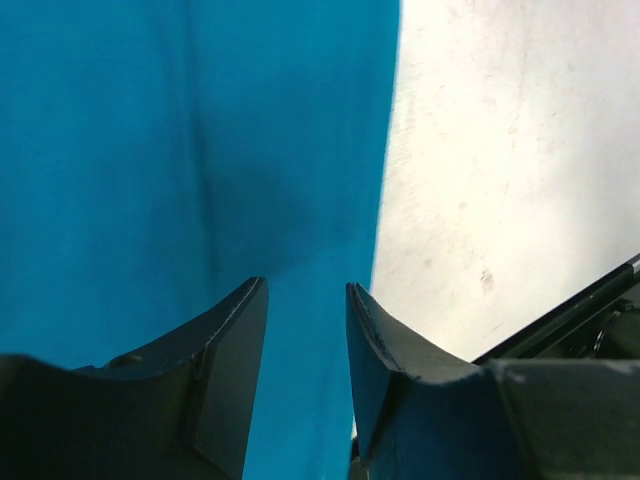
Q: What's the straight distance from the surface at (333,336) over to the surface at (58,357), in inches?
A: 5.2 inches.
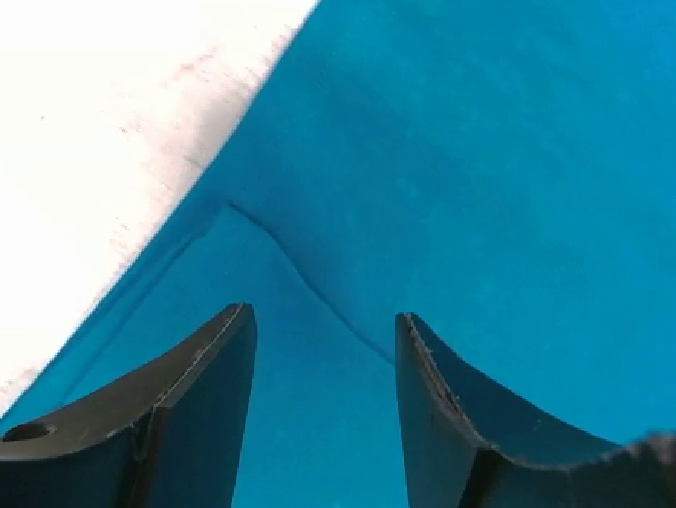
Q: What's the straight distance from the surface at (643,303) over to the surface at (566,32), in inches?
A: 4.5 inches.
